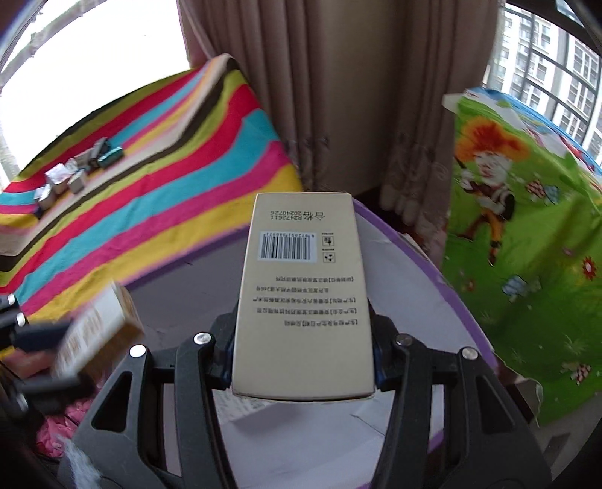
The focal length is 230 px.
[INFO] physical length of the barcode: 26 millimetres
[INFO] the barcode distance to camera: 106 millimetres
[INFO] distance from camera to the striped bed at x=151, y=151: 368 millimetres
